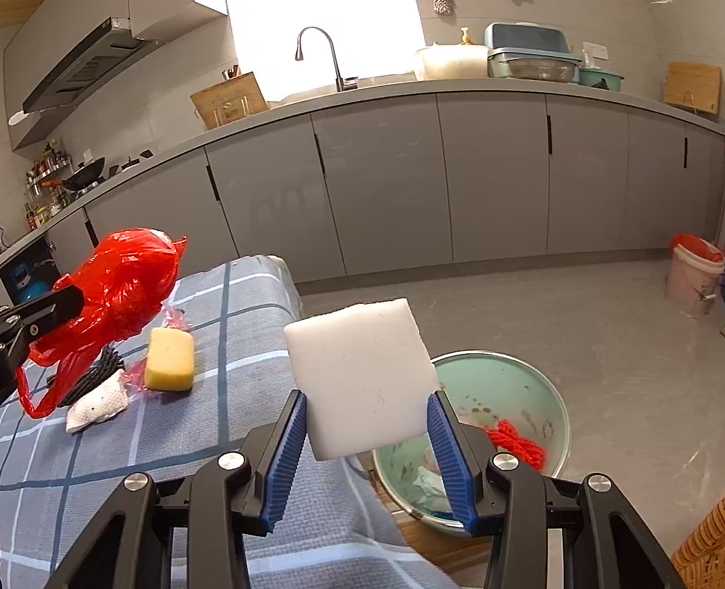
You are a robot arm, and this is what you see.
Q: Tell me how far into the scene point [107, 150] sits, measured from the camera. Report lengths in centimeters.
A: Close to 153.7 cm.
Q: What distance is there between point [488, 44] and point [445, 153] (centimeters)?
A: They're about 69.4 cm apart.
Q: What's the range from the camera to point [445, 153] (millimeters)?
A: It's 1047 mm away.
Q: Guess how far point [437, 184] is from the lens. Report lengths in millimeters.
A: I'd say 1111 mm.
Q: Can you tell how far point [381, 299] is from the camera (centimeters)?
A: Roughly 127.6 cm from the viewpoint.
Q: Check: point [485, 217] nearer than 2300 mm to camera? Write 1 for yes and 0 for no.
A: 1
